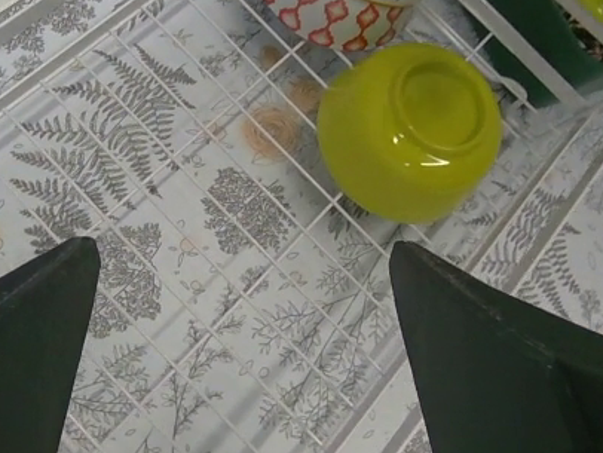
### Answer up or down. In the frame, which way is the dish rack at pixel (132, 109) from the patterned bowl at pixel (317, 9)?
Down.

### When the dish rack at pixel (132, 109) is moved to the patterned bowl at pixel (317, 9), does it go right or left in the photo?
Right.

